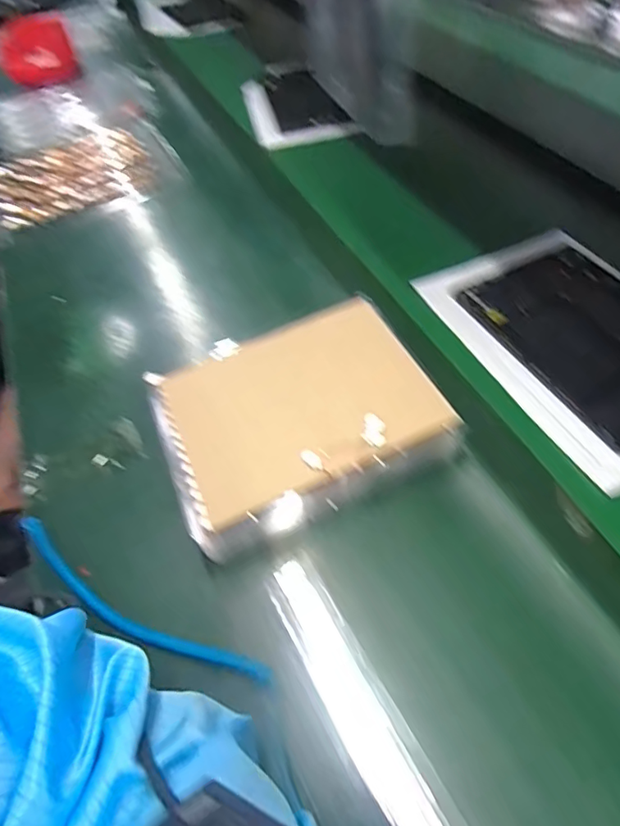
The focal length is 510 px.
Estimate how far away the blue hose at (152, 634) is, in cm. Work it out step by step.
Edge pixels: (22, 524), (270, 684)
True size: about 20.9 cm
Apparent size = sqrt((270 - 22)^2 + (684 - 524)^2) = 295 px
Distance = focal length * true size / apparent size = 510 * 20.9 / 295 = 36.1 cm
